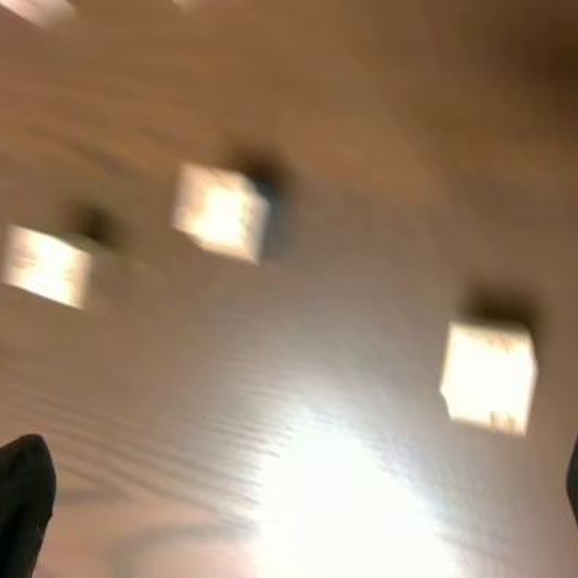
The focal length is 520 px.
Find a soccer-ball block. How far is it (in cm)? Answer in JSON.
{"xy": [488, 378], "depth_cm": 20.1}
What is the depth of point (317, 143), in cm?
24.9
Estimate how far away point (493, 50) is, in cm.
22.4
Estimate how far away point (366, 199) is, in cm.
24.3
